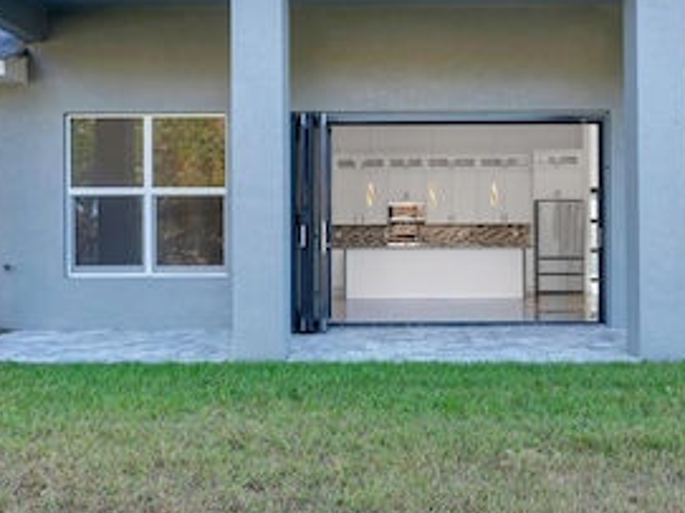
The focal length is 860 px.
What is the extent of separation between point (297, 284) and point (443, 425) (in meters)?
4.42

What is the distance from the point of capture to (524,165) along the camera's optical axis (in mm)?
15492

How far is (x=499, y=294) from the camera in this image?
13060mm

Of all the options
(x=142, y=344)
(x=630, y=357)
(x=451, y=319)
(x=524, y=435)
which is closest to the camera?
(x=524, y=435)

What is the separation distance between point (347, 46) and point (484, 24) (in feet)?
4.86

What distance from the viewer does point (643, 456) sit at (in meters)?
4.09

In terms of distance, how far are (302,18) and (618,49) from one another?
3.41m

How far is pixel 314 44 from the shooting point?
9.25 meters

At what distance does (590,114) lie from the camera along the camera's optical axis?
9.12m

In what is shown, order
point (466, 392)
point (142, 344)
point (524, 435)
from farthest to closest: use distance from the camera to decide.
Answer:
point (142, 344) → point (466, 392) → point (524, 435)

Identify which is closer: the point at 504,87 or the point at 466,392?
the point at 466,392

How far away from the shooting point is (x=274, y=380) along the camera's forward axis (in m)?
6.16

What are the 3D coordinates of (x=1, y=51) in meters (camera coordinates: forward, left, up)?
(9.46, 3.61, 2.19)

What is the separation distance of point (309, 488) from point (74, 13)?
23.7ft

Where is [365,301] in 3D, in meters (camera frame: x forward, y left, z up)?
(12.81, -0.36, -0.67)

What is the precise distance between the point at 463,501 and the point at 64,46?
24.9 ft

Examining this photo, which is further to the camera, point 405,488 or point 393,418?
point 393,418

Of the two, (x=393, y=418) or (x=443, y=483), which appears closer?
(x=443, y=483)

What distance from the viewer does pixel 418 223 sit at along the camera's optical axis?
15361 mm

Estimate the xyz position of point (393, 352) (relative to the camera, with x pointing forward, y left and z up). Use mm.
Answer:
(7526, -454, -833)

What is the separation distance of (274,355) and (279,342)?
0.11 metres

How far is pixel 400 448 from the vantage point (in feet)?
14.2

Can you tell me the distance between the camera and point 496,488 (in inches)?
143
